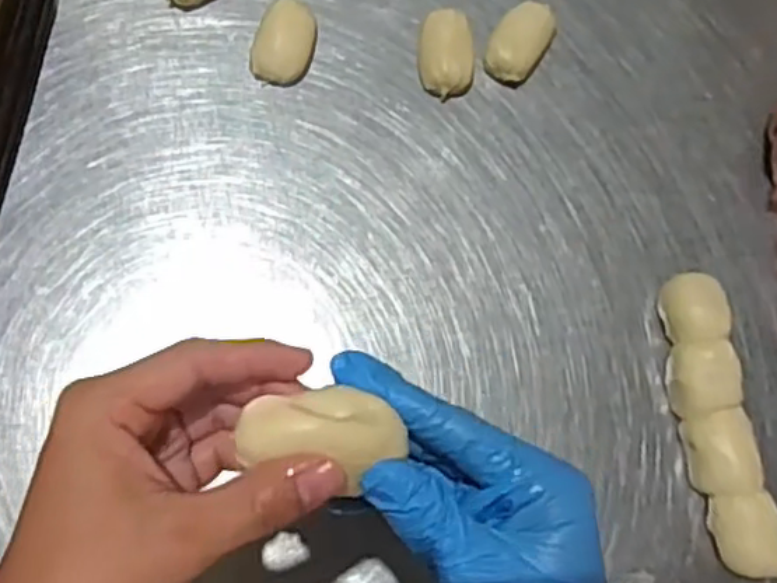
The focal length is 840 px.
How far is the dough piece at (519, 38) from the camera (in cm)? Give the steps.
Endpoints: (544, 3), (497, 81)
Real size ~ 6.8 cm
Size in the image = sqrt((544 - 497)**2 + (81 - 3)**2) = 91 px
Distance from the camera = focal length * real size / size in the image = 840 * 6.8 / 91 = 62.8 cm
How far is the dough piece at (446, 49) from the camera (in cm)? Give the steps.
Endpoints: (443, 8), (443, 100)
Real size ~ 6.8 cm
Size in the image = 100 - 8 = 92 px
Distance from the camera = focal length * real size / size in the image = 840 * 6.8 / 92 = 62.1 cm
